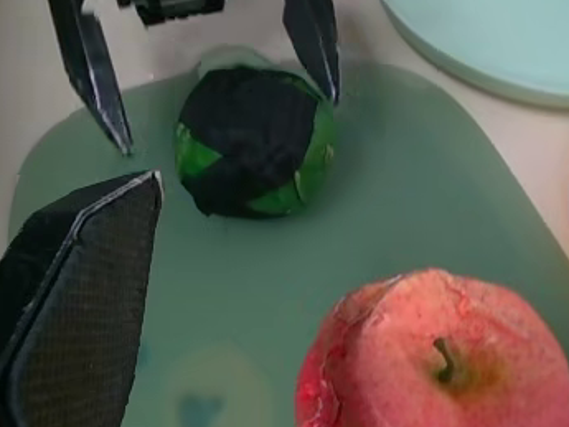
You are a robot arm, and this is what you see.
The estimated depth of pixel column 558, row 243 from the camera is 275 mm.
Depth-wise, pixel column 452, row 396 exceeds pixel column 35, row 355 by 104 mm.
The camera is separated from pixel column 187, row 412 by 229 mm.
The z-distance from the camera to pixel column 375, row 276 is 262 mm.
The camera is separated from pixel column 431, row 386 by 169 mm.
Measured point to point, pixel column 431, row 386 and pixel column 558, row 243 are 136 mm apart.
